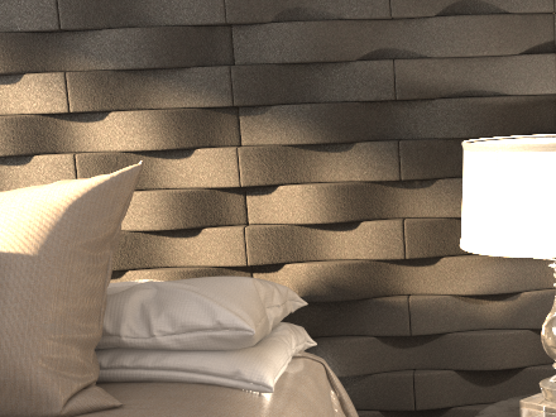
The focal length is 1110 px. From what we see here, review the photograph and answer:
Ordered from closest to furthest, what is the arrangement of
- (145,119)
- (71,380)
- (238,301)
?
(71,380)
(238,301)
(145,119)

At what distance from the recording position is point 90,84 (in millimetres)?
2934

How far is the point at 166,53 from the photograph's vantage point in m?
2.88

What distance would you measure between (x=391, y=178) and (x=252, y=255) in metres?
0.40

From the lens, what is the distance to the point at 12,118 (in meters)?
2.98

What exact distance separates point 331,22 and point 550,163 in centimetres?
84

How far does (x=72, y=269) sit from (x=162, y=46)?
29.4 inches

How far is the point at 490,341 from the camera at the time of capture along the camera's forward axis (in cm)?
279

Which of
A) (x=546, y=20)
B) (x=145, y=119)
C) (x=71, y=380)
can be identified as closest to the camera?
(x=71, y=380)

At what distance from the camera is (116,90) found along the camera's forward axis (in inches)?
116

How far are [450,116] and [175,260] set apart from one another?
2.62ft

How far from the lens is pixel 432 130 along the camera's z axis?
280 cm

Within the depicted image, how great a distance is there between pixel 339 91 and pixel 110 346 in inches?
32.9

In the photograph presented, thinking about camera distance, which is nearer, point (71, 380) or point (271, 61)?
point (71, 380)

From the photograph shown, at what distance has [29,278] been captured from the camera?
232cm

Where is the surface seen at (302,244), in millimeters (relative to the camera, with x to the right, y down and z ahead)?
(63, 92, 2896)

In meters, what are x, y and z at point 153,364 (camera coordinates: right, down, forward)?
(-0.26, 0.34, 2.49)

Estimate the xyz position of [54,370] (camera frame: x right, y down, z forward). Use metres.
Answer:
(-0.42, 0.32, 2.28)

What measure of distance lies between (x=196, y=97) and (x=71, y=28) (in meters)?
0.33

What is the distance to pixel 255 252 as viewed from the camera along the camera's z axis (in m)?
2.89

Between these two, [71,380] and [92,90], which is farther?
[92,90]

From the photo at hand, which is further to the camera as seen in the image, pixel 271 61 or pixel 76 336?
pixel 271 61

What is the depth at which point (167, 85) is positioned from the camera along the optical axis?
9.60ft
